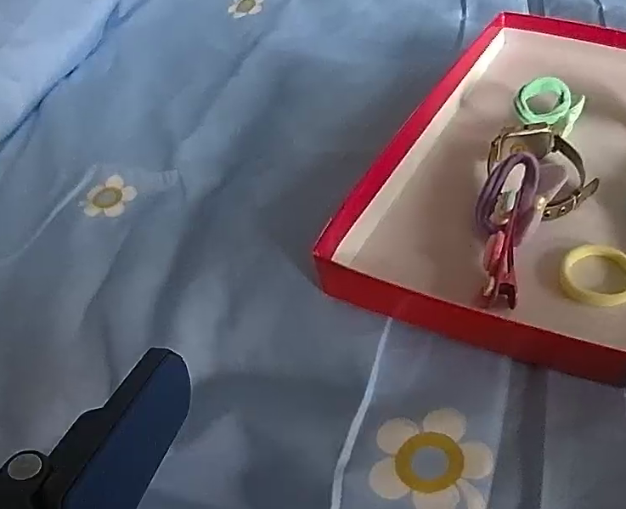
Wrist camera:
the spot at pixel (545,59) depth estimate: 14 inches
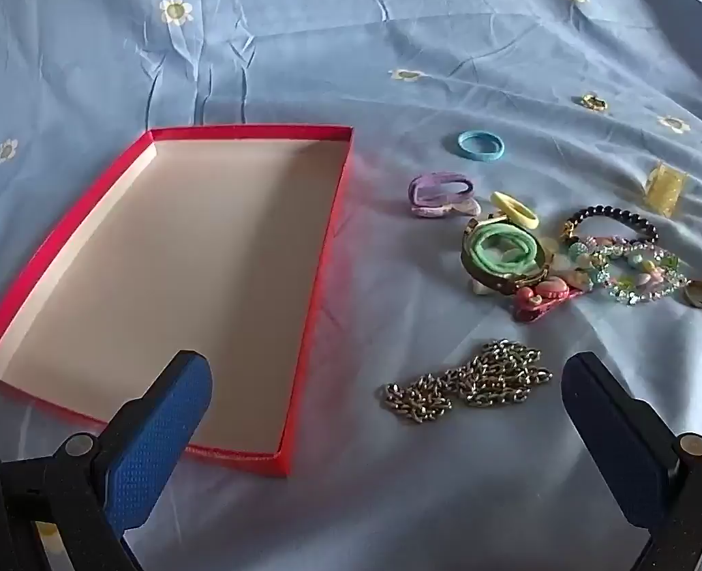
the spot at pixel (536,441) depth estimate: 7 inches
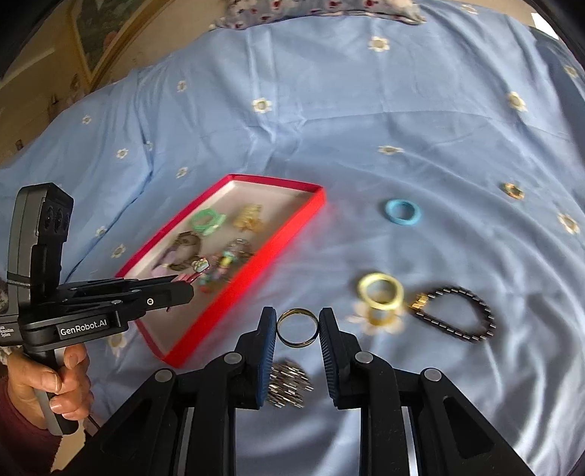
the spot at pixel (319,176) depth estimate: 14 inches
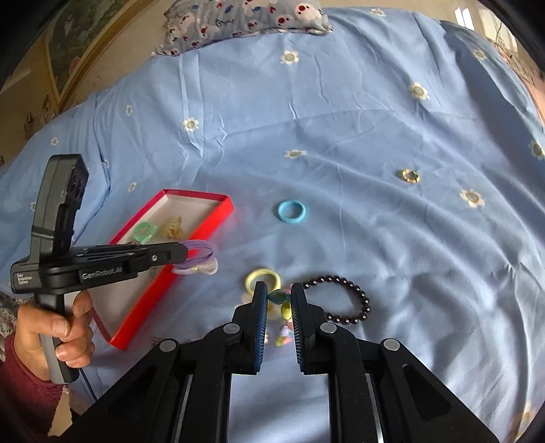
the spot at pixel (388,99) depth estimate: 14 inches
